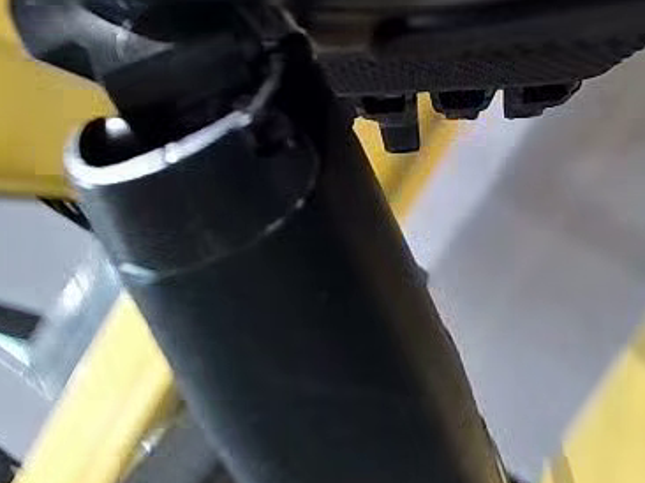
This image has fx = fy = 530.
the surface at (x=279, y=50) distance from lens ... 6.1 centimeters
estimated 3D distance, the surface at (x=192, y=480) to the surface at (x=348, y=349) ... 21.6 centimeters
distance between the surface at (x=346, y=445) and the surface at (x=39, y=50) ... 6.3 centimeters
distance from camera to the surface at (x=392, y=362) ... 7.2 centimeters
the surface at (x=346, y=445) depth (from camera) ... 7.6 centimeters
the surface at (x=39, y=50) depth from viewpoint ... 6.6 centimeters
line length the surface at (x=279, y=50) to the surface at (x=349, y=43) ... 0.9 centimeters
